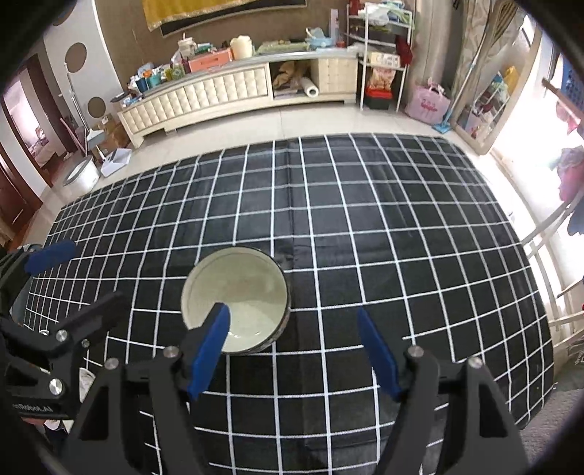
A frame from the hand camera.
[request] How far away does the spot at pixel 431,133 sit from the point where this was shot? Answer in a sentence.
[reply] The range from the camera to the spot at pixel 431,133 is 109.3 cm.
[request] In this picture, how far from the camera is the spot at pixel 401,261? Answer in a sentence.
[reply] The spot at pixel 401,261 has a depth from the camera of 24.2 cm.
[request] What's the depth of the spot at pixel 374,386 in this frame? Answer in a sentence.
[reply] The distance between the lens and the spot at pixel 374,386 is 17.7 cm.
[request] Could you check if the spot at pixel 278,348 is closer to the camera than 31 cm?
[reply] yes
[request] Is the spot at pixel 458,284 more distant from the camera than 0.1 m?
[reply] yes
